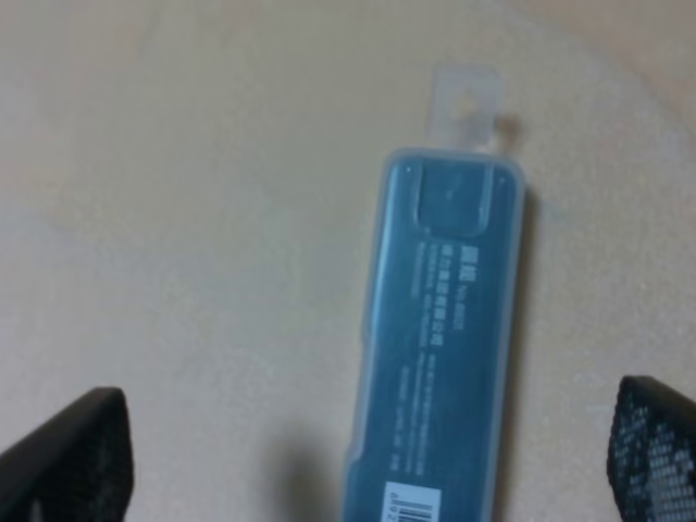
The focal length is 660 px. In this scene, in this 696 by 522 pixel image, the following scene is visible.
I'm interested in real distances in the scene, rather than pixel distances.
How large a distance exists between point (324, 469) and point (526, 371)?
0.055m

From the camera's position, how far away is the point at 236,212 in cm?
17.2

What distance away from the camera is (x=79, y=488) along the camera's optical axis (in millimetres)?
99

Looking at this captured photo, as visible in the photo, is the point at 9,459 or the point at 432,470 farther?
the point at 432,470

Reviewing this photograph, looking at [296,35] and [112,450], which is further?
[296,35]

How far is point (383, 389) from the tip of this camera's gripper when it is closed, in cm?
2.8

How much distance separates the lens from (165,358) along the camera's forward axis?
0.555 feet

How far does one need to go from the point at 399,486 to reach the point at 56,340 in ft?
0.313

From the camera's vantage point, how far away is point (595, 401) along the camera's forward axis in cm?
15.8

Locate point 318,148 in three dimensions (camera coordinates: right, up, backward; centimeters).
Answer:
(-0.8, 2.9, -17.1)

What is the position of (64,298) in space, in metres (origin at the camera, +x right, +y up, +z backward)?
(-0.074, -0.010, -0.174)

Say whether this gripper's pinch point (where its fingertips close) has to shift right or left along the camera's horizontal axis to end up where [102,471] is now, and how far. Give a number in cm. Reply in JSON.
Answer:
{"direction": "left", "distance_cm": 4.2}

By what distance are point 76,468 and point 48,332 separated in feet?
0.280

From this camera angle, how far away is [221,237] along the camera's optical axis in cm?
17.1

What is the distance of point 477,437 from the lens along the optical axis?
0.474 ft

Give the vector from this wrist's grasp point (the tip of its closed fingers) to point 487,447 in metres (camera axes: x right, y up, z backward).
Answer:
(0.027, -0.011, -0.025)

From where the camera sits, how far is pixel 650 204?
16.2 centimetres

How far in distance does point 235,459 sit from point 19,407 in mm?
58

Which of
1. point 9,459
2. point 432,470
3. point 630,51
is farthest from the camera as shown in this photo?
point 630,51

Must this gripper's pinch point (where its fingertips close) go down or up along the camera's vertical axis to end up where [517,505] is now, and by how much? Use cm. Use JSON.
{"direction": "down", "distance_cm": 2.7}

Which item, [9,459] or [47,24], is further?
[47,24]

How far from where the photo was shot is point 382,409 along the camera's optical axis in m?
0.147

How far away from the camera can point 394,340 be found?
0.148 meters

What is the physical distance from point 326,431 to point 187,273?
0.054 meters

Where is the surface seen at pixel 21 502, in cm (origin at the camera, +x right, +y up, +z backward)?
(-4.1, -3.0, -8.4)

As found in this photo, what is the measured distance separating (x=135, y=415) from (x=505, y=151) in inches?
4.50

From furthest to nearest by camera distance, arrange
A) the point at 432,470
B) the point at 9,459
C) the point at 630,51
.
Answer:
the point at 630,51 → the point at 432,470 → the point at 9,459
